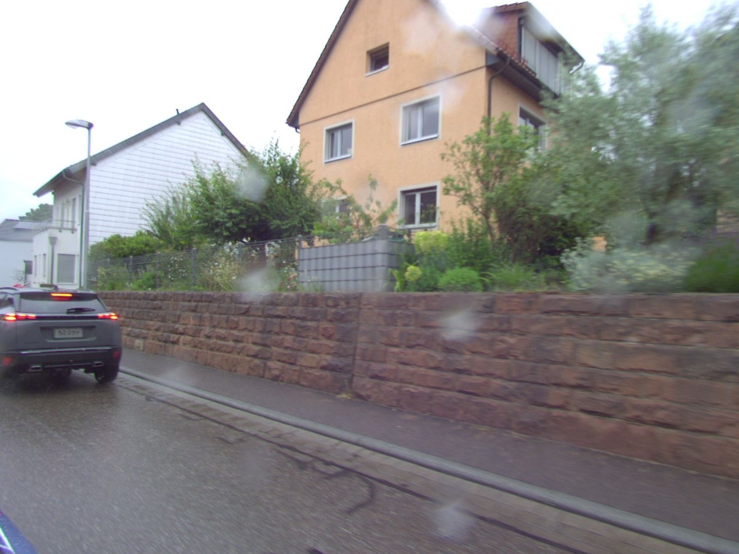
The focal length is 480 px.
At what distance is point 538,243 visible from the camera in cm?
922

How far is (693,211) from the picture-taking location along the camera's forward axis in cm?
496

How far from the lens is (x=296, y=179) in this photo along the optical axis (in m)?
13.8

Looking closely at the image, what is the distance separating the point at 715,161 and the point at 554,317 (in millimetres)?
2189

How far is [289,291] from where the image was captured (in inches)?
372

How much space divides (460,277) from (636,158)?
2.77 m

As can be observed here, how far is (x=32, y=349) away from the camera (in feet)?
21.2

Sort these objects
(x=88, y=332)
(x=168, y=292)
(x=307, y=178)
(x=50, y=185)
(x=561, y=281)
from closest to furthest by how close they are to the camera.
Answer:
(x=561, y=281)
(x=88, y=332)
(x=168, y=292)
(x=307, y=178)
(x=50, y=185)

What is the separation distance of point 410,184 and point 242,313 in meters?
8.79

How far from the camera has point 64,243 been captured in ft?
81.6

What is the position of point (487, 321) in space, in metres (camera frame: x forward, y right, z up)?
(5.43, 1.33, -0.48)

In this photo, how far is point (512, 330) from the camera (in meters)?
5.20

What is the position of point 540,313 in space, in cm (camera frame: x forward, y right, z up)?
(503, 178, -38)

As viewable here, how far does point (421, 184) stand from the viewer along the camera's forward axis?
1564 centimetres

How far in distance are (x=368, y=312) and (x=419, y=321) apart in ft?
2.92

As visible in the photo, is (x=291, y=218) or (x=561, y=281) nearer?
(x=561, y=281)

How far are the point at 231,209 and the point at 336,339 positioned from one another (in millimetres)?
6330

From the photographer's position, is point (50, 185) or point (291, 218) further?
point (50, 185)

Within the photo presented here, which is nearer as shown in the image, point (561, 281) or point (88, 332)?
point (561, 281)

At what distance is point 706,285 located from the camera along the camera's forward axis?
15.6 ft

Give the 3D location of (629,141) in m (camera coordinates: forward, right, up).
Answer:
(5.18, 2.80, 1.42)

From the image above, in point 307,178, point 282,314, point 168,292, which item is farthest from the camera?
point 307,178

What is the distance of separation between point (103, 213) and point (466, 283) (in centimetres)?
2286
